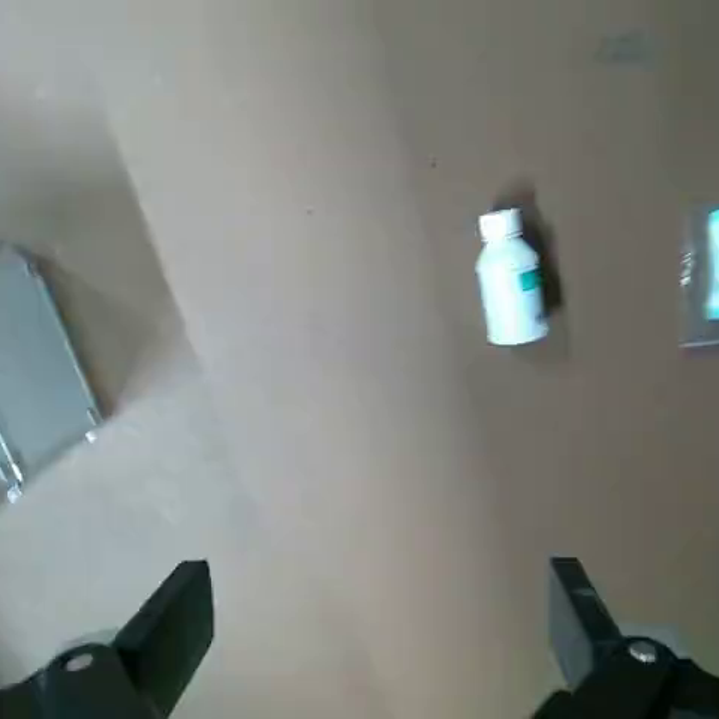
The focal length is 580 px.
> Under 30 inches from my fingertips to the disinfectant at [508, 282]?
Yep.
